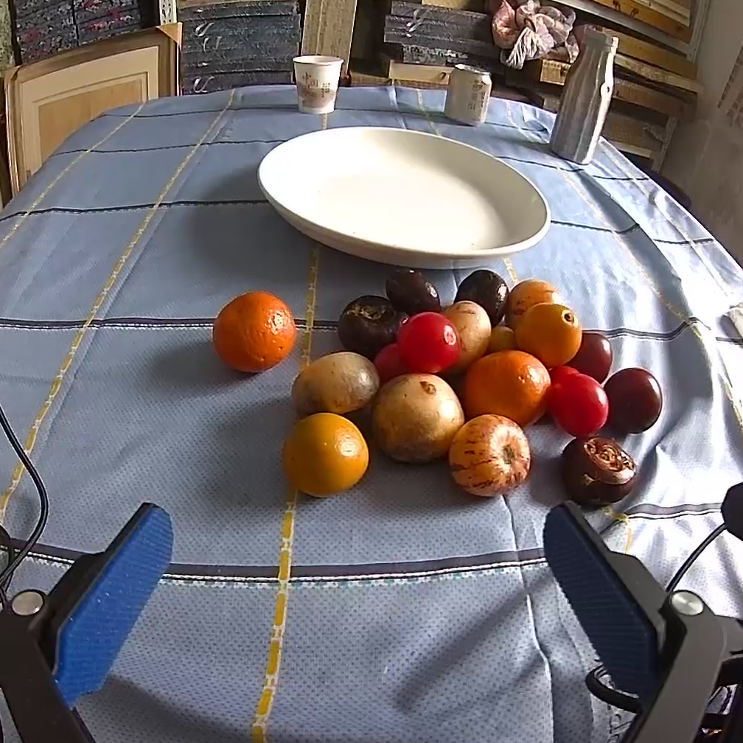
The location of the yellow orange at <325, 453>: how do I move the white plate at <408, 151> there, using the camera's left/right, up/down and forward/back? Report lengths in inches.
Left by 2.7 in / down by 11.1 in / back by 10.2 in

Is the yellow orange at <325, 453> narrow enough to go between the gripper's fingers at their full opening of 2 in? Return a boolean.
True

